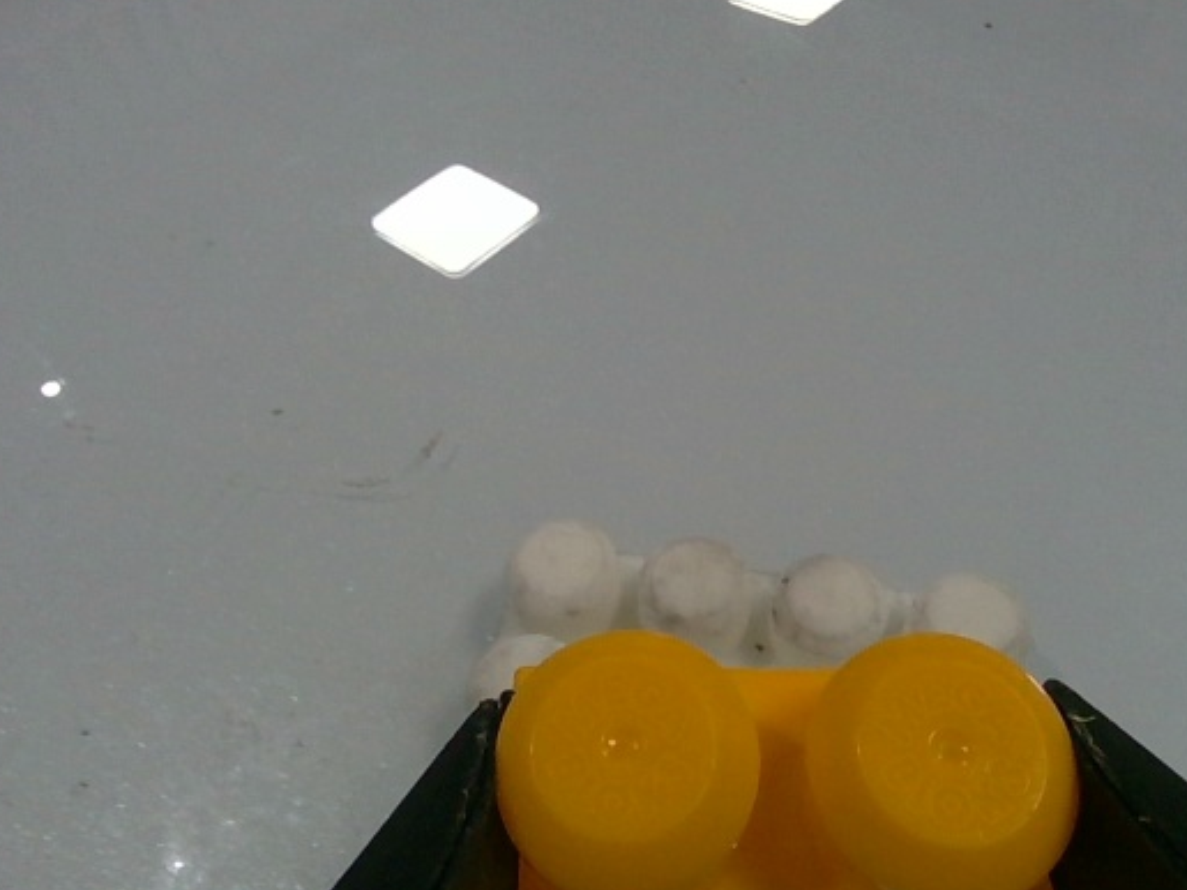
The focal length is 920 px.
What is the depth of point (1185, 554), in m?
0.259
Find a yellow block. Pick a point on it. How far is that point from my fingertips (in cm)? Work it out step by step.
Where the fingertips would meet: at (748, 689), depth ≈ 10.2 cm
Yellow block: at (724, 817), depth ≈ 8.3 cm
Ahead = object depth - fingertip depth = 8.3 - 10.2 = -1.9 cm
Right of the fingertips ≈ -0.4 cm
Down from the fingertips ≈ 0.8 cm
Straight-line distance = √(ahead² + right² + down²) = √((-1.9)² + (-0.4)² + 0.8²) = 2.1 cm
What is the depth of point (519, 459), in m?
0.276
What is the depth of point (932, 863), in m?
0.080
